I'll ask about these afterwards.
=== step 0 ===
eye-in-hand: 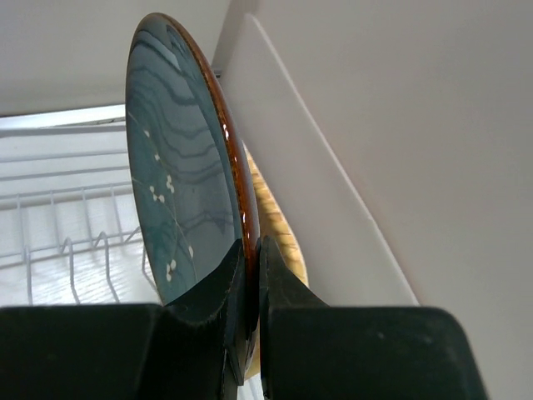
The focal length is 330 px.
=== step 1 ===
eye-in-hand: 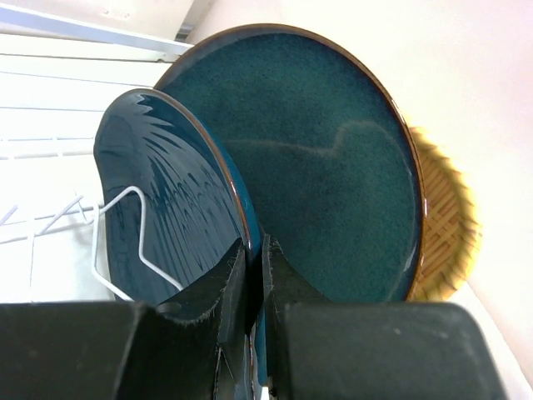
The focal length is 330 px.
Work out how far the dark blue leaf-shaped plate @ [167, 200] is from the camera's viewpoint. 17.8 cm
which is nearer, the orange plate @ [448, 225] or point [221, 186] Point [221, 186]
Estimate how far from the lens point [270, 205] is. 21.4 cm
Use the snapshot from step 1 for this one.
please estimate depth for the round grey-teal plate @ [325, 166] 18.3 cm
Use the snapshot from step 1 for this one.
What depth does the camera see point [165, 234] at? 18.4 cm
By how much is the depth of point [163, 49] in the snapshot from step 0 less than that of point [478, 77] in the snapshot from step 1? 12.3 cm
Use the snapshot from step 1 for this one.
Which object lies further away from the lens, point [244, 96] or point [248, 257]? Point [244, 96]
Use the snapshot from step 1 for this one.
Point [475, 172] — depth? 30.6 cm
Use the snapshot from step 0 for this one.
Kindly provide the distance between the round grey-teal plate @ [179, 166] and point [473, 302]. 27.5 cm
